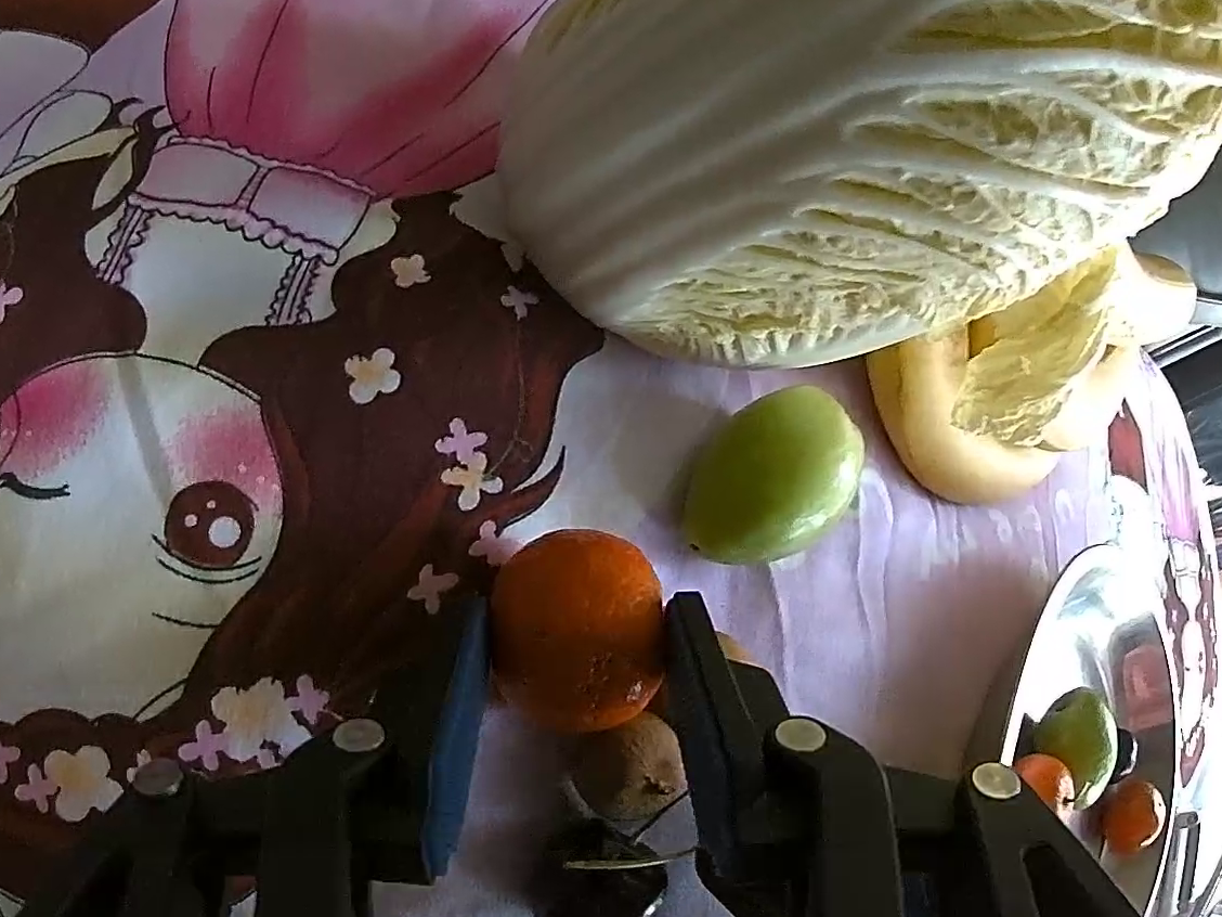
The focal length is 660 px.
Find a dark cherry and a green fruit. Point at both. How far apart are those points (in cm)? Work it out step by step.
Dark cherry: at (582, 907), depth ~ 11.4 cm
Green fruit: at (780, 472), depth ~ 15.1 cm
Difference across the image ~ 10.2 cm
Depth difference = 15.1 - 11.4 = 3.7 cm
Distance = sqrt(difference across the image**2 + depth difference**2) = sqrt(10.2**2 + 3.7**2) = 10.9 cm
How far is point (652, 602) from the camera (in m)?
0.12
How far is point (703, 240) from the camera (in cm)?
11.7
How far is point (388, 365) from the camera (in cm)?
14.7
